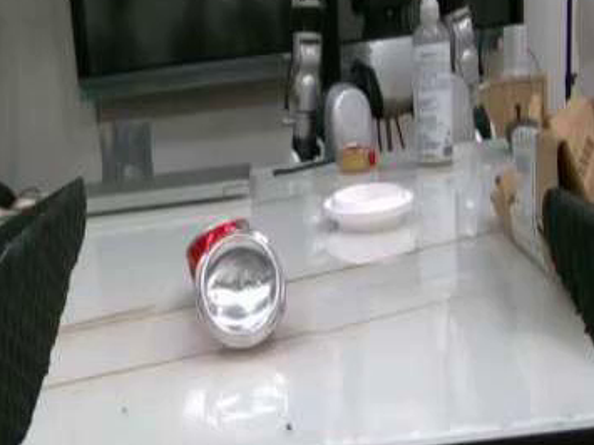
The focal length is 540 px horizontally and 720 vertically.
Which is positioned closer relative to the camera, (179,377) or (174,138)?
(179,377)

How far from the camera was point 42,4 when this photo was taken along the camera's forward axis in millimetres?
2289

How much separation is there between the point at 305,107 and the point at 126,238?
55.7 centimetres

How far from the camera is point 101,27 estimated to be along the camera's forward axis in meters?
2.209

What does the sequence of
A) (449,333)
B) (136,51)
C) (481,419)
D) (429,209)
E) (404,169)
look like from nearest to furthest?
(481,419) → (449,333) → (429,209) → (404,169) → (136,51)

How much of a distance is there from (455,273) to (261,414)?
0.654ft

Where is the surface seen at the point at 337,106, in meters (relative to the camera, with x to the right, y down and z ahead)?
(0.071, -0.162, 0.997)

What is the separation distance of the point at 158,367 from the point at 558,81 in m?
2.210

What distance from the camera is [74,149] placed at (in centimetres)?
238.6

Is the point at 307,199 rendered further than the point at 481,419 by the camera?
Yes

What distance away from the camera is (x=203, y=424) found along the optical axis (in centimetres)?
26.1

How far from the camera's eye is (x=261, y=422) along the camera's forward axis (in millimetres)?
260

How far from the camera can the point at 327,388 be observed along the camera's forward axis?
11.06 inches

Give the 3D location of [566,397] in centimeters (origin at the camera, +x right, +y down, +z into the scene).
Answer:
(12.3, 6.0, 25.8)

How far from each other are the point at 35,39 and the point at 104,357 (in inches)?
92.76

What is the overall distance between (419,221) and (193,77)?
1840 millimetres

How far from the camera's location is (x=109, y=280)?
0.465 m

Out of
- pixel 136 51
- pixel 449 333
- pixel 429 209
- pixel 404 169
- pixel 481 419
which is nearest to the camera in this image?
pixel 481 419

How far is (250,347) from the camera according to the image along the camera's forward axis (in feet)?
1.080

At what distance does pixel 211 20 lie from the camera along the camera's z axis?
2222 mm

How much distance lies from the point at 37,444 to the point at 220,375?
0.317 feet

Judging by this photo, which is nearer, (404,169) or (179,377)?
(179,377)

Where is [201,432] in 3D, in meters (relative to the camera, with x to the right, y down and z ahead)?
(-0.046, 0.075, 0.256)
